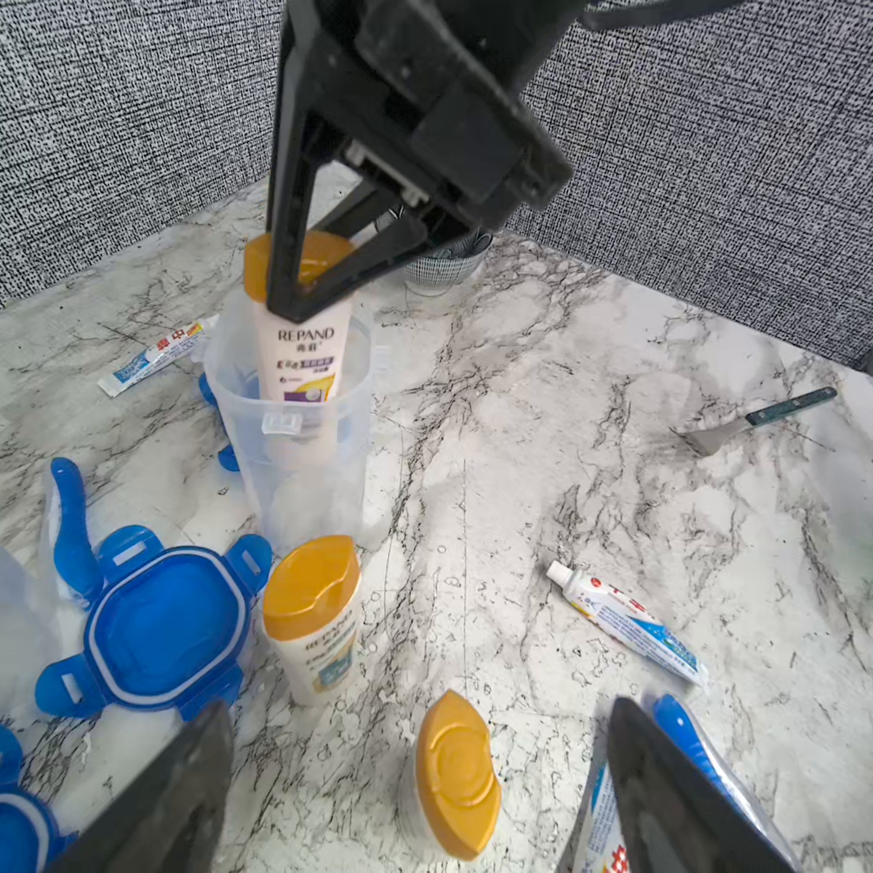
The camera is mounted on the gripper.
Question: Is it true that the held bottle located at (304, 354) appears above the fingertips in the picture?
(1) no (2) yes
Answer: (2)

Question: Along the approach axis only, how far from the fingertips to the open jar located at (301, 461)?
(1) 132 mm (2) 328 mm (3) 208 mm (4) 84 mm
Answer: (1)

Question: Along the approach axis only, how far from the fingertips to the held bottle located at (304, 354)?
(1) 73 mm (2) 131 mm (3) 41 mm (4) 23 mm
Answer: (2)

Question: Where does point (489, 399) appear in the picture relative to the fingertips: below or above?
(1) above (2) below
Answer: (1)

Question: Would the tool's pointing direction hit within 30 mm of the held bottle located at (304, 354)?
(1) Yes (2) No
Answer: (2)

